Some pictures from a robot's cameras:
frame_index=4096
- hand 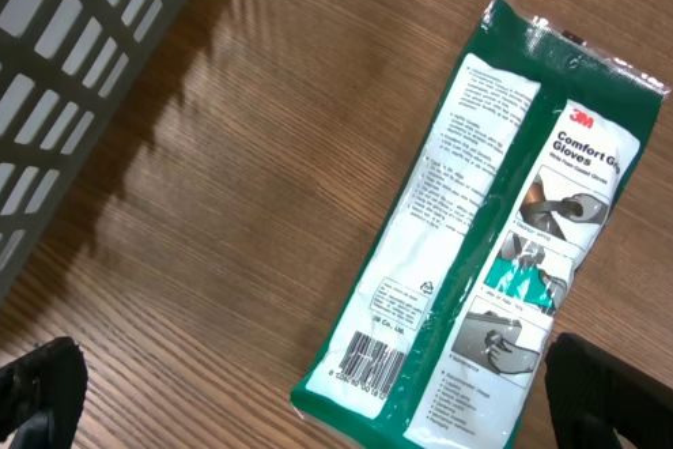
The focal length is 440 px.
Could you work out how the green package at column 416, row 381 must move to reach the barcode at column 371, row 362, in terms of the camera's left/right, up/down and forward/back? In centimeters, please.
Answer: Left: 2.8 cm, up: 1.3 cm, back: 0.2 cm.
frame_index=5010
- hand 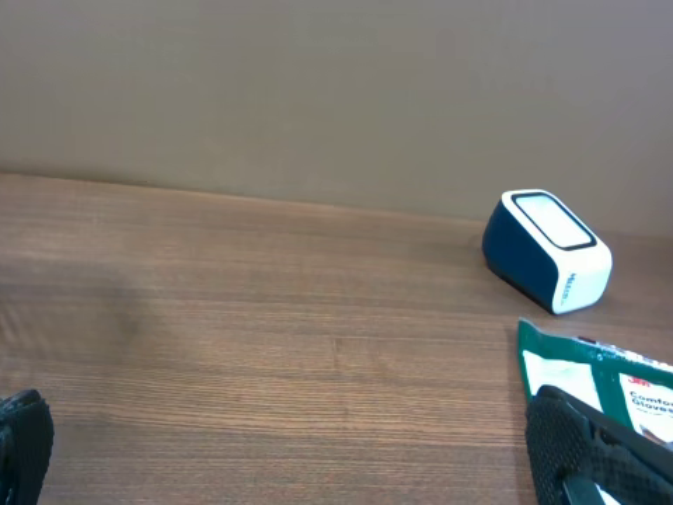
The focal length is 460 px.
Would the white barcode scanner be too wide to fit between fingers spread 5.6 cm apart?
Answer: Yep.
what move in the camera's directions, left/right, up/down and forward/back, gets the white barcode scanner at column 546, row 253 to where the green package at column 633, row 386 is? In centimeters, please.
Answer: Right: 1.9 cm, down: 10.6 cm, back: 9.0 cm.
